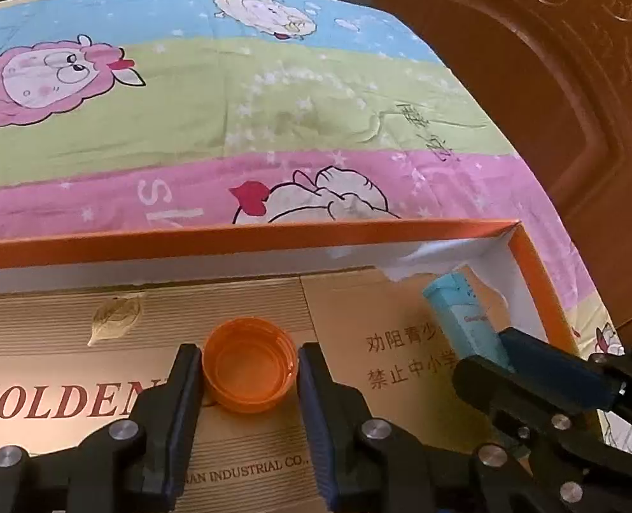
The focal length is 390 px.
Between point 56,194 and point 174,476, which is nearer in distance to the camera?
point 174,476

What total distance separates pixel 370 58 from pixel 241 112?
0.16 meters

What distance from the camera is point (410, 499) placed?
6.1cm

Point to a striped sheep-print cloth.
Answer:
[192, 109]

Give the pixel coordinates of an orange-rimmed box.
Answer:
[192,238]

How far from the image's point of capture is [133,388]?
0.369ft

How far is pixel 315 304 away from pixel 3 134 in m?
0.18

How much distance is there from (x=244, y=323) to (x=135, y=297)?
43 millimetres

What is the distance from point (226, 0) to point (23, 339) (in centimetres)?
32.5

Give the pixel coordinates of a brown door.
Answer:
(606, 65)

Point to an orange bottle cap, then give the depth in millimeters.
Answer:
(249,373), 122 millimeters

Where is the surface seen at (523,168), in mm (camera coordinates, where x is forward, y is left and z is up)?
(290, -177, 72)

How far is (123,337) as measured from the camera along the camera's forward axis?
12.0cm

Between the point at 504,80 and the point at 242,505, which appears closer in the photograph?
the point at 242,505

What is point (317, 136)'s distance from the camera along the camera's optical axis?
21.5 cm

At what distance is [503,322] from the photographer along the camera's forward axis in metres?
0.18

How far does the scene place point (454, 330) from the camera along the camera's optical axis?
14.3 centimetres

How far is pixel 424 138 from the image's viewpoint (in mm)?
254

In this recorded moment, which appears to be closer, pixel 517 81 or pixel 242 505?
pixel 242 505

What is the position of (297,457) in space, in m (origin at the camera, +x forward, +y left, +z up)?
(0.117, 0.004, -0.066)

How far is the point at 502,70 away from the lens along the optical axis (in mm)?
536
